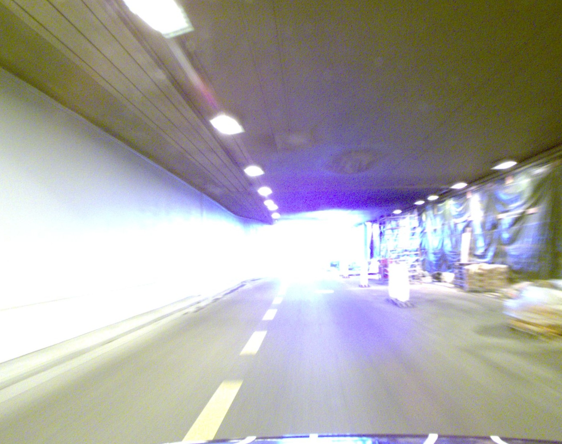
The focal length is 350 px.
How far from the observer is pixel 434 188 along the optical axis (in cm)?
1563

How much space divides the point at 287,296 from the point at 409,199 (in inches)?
367

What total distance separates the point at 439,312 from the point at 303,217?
1791 cm

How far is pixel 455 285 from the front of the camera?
13.9 metres

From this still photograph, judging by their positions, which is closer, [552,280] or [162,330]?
[162,330]

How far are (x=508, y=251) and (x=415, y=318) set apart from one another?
247 inches

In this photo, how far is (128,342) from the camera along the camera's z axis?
24.1ft

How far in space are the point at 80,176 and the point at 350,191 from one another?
35.4 feet

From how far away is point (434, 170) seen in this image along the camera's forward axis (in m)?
12.0

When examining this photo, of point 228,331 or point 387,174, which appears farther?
point 387,174

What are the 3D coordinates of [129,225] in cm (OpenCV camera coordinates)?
(-376, 13, 931)

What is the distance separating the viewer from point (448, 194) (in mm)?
16943

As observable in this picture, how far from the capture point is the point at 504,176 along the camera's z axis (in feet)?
40.4

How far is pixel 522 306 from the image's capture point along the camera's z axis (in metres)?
5.69

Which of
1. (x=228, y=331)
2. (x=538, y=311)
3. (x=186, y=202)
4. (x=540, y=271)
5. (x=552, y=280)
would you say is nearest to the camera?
(x=538, y=311)

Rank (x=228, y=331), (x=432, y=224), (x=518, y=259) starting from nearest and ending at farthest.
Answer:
1. (x=228, y=331)
2. (x=518, y=259)
3. (x=432, y=224)

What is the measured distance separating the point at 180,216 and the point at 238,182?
2.39 m

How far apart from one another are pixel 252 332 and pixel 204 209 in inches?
369

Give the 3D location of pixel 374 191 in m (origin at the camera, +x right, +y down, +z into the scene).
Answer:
(4.31, -1.36, 15.99)

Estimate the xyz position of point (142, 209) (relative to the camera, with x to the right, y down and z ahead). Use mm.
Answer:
(-3707, -295, 10094)

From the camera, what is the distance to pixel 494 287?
439 inches

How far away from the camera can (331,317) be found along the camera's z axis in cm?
895

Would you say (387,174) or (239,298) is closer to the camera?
(387,174)
